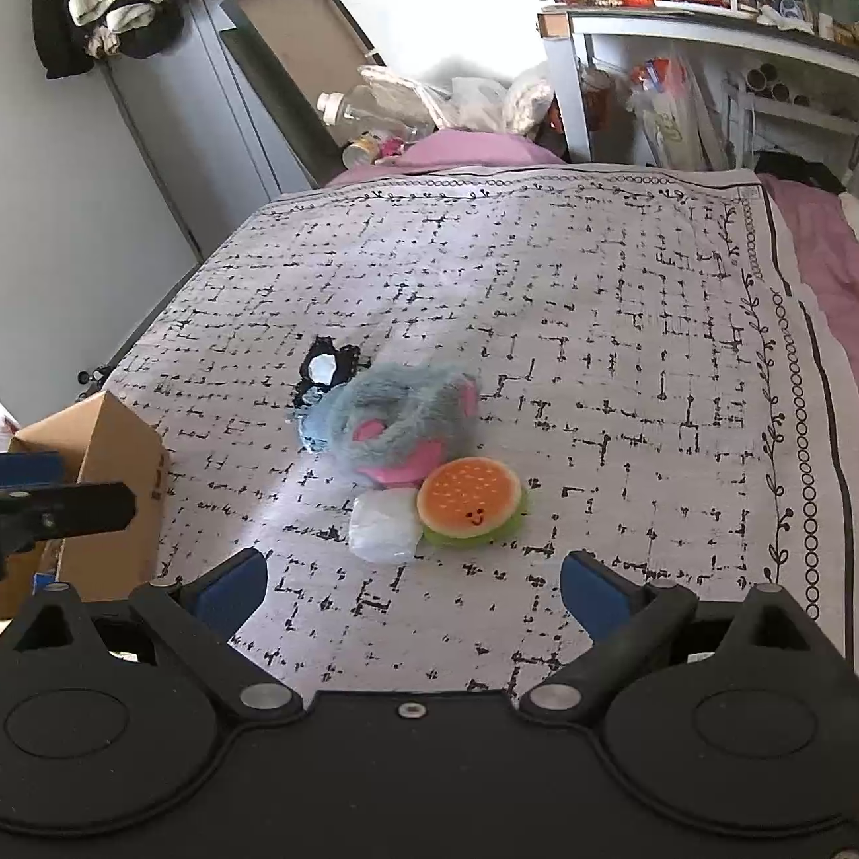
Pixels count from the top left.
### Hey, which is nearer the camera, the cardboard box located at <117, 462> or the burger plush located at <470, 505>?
burger plush

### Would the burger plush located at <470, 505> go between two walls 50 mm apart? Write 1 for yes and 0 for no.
0

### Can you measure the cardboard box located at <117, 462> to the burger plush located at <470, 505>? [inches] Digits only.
10.9

